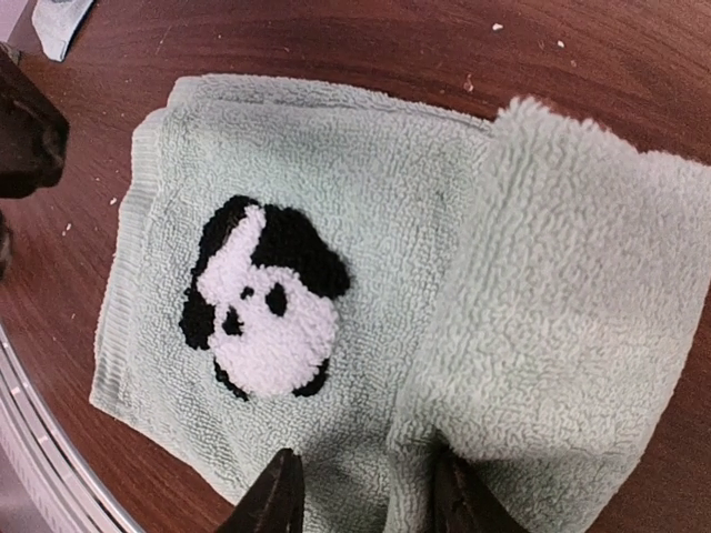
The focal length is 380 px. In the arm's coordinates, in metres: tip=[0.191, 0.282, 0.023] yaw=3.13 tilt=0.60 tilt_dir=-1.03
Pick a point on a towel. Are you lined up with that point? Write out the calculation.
Towel: at (363, 280)
Where the gripper would land if lowered straight down: (368, 464)
Gap right in the image ≈ 0.000 m
Gap up in the image ≈ 0.050 m
Image right, in the arm's axes = (cos(yaw), sin(yaw)) = (cos(3.13), sin(3.13)) = (-1.000, 0.012)
Image up, in the arm's axes = (-sin(yaw), cos(yaw)) = (-0.012, -1.000)
Move = gap right * image right + gap up * image up = 0.000 * (-1.000, 0.012) + 0.050 * (-0.012, -1.000) = (-0.001, -0.050) m
New position = tip + move = (0.191, 0.282) + (-0.001, -0.050) = (0.190, 0.232) m
Length of the move = sqrt((-0.001)^2 + (-0.050)^2) = 0.050 m
Lined up (within 0.02 m)? 0.050 >= 0.02, so no
